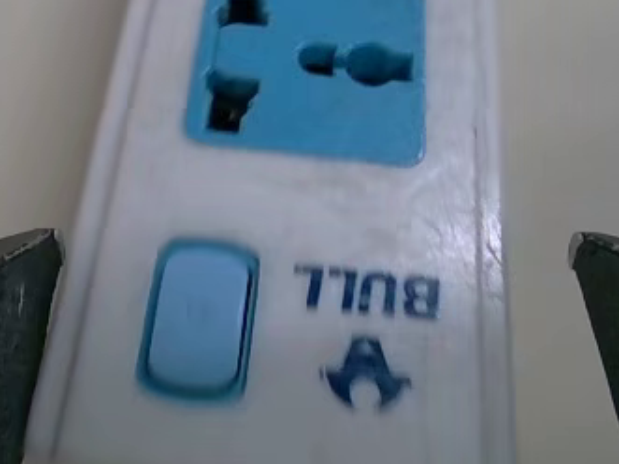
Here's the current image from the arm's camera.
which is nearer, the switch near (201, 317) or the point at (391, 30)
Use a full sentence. Measured from the camera, the closer of the switch near (201, 317) and the point at (391, 30) is the switch near (201, 317).
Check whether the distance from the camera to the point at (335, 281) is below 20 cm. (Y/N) Y.
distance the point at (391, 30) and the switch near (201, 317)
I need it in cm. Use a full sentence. The segment joining the point at (391, 30) and the switch near (201, 317) has a length of 5.1 cm.
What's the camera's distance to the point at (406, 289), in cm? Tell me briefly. The depth of the point at (406, 289) is 9.1 cm.
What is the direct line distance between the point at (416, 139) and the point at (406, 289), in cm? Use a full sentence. A string stretched from the point at (416, 139) to the point at (406, 289) would measure 2.2 cm.
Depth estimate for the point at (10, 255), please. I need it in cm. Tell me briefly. The depth at the point at (10, 255) is 8.2 cm.
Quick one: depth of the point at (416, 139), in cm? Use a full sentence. From where the picture was taken, the point at (416, 139) is about 10.1 cm away.
